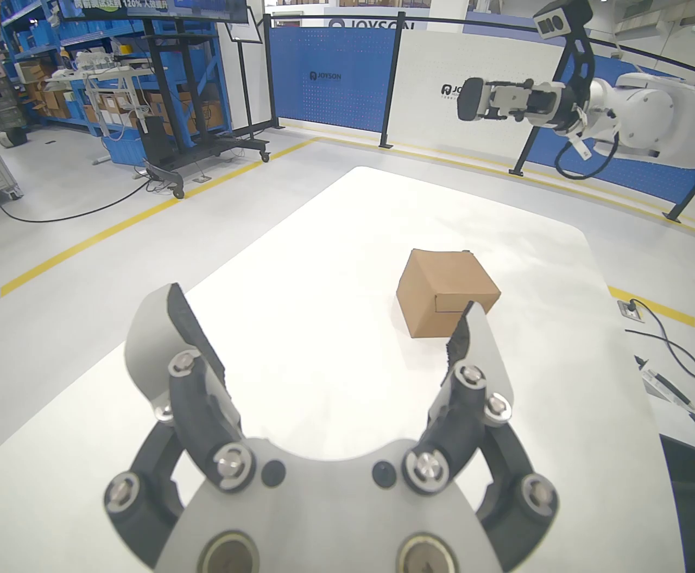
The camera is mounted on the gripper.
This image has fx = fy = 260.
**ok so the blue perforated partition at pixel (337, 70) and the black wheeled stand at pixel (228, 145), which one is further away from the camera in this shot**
blue perforated partition

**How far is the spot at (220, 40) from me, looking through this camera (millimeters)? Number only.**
2323

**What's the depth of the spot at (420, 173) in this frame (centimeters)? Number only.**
244.3

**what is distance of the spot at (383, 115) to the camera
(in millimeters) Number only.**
2802

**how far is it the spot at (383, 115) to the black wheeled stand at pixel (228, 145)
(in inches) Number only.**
66.8

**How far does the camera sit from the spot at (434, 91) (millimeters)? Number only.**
2444

